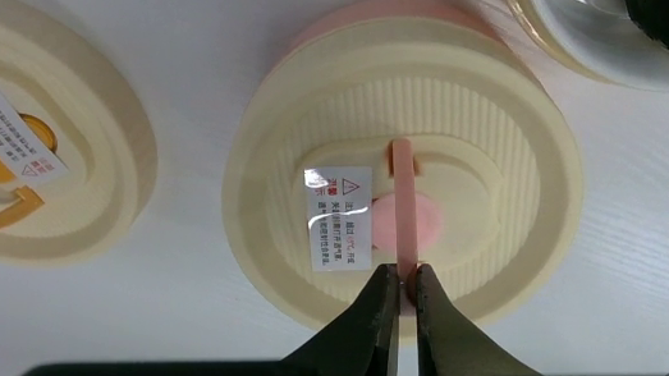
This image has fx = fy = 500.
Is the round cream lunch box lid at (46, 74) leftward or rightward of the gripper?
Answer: left
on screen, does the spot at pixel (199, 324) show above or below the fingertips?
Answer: below
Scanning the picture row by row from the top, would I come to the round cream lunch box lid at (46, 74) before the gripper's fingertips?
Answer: yes
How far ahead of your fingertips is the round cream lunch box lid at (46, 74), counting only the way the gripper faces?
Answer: about 7.3cm
